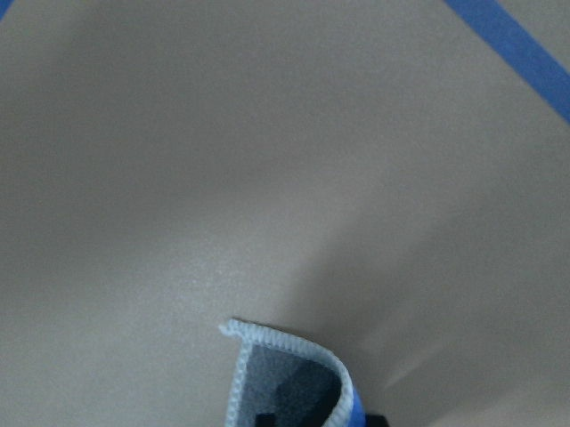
Camera distance of point column 126, row 407 in centimeters? Roughly is fine.
Answer: Approx. 17 cm.
Camera distance of point column 398, row 191 in centimeters? Roughly is fine.
Answer: Approx. 14 cm.
Camera distance of point column 426, row 295 in centimeters? Roughly is fine.
Answer: Approx. 15 cm.
Camera distance of point column 555, row 240 in centimeters? Roughly is fine.
Answer: Approx. 14 cm.
Camera distance of point column 144, row 155 in centimeters? Roughly is fine.
Answer: Approx. 15 cm.
Camera distance of point column 380, row 113 in centimeters? Roughly is fine.
Answer: Approx. 14 cm.
Looking at this photo, what's the depth of point column 497, row 353 in centimeters? Roughly is fine.
Answer: Approx. 15 cm.
Distance from point column 398, row 191 to point column 497, row 353 in centimeters? Roughly is fine.
Answer: Approx. 7 cm.
